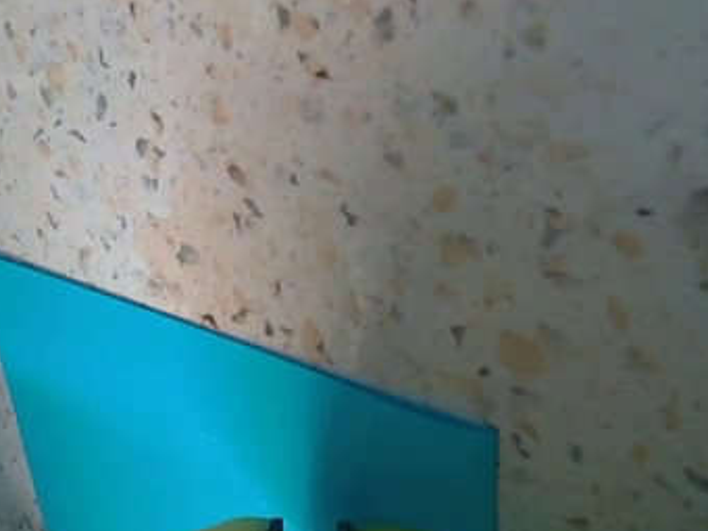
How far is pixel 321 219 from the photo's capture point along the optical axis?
80 millimetres

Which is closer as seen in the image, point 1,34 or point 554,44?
point 554,44

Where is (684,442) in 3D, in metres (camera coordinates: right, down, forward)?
(0.025, 0.014, 0.064)

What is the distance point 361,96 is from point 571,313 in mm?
25

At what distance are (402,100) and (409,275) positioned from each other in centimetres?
1.6

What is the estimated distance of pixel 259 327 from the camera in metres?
0.091

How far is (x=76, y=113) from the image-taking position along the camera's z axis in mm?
99

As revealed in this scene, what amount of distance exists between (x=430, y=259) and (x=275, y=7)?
0.027 meters

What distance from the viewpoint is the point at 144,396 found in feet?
0.368

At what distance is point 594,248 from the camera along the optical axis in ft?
0.207

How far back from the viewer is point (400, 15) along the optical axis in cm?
6.6

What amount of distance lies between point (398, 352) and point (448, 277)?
11 millimetres

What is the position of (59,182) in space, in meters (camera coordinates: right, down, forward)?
(-0.040, -0.011, 0.107)

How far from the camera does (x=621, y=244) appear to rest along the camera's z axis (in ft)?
0.202

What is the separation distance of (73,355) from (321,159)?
0.063 metres

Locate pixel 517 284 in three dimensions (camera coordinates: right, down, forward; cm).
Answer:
(1.3, 0.2, 6.8)

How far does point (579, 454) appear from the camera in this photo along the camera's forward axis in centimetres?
7.0

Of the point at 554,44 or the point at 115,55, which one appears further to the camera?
the point at 115,55

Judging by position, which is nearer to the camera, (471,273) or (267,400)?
(471,273)

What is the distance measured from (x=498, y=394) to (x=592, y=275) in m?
0.015

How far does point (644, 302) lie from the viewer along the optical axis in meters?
0.062
